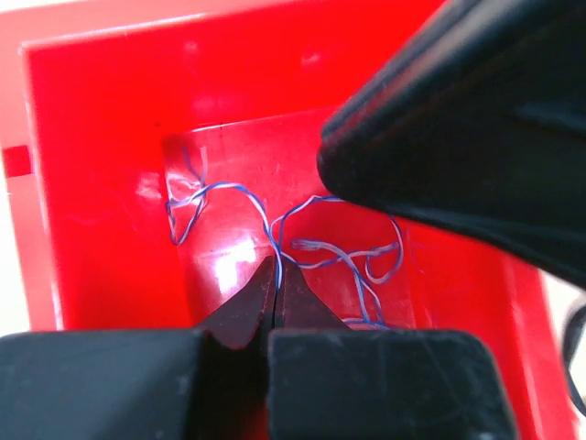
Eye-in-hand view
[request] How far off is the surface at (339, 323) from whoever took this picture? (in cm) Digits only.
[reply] 8.2
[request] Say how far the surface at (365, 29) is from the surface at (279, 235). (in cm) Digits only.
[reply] 8.6
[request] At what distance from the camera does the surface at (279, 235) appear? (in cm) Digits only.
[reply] 15.5
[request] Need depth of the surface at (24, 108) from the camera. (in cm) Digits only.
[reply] 8.2
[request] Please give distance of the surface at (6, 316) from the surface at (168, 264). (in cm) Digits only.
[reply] 8.2
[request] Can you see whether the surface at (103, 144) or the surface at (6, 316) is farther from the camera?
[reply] surface at (6, 316)
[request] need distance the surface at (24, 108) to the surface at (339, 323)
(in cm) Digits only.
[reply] 8.8
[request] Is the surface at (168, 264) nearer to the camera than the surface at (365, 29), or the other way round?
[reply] surface at (365, 29)
